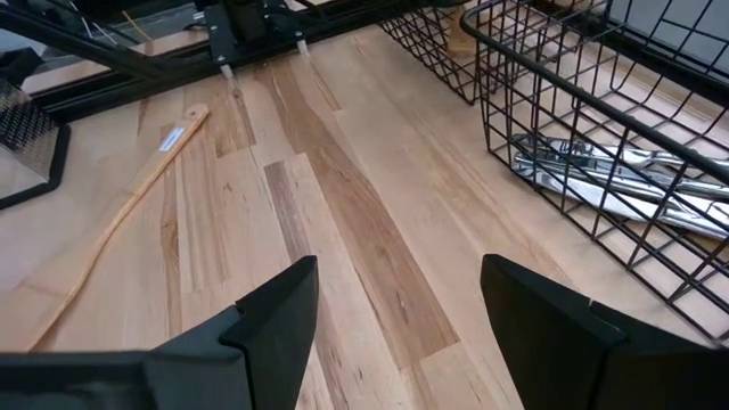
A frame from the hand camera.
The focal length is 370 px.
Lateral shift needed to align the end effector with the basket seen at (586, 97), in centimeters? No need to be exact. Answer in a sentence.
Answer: My estimate is 10cm to the right.
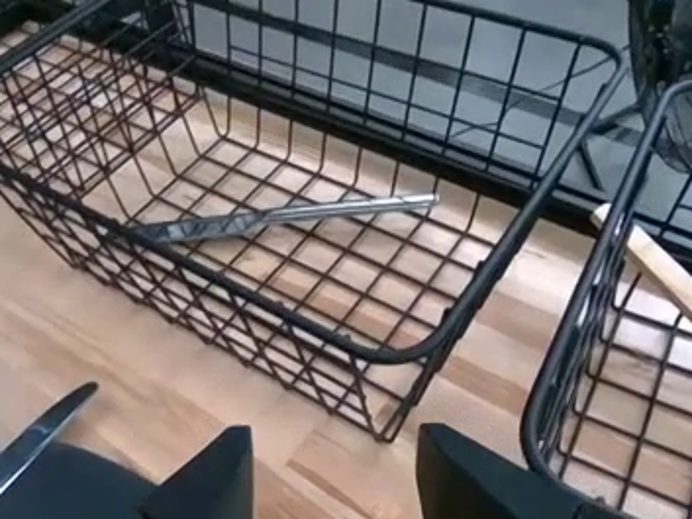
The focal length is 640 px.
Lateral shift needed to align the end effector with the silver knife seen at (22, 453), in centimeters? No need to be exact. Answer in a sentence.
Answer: My estimate is 15cm to the left.
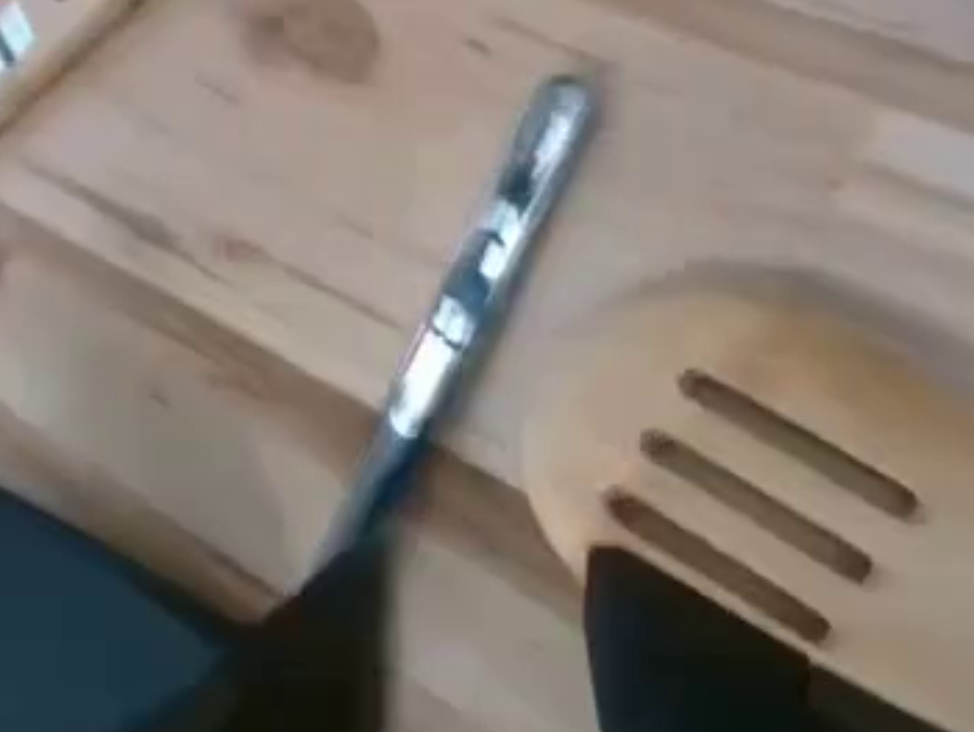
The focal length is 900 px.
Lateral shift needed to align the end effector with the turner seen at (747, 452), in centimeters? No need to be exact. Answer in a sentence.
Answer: My estimate is 4cm to the right.
